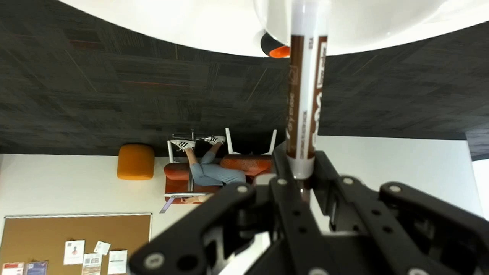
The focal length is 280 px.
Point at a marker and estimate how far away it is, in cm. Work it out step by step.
Location: (310, 105)
Endpoints: (289, 88), (321, 90)
Span in the image = √((321 - 289)² + (90 - 88)²) = 32 px
True span ≈ 1.5 cm
Depth = focal length · true span / span in the image = 280 · 1.5 / 32 = 13.1 cm
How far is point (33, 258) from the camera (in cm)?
339.9
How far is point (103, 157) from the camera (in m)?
3.924
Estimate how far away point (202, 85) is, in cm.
208.1
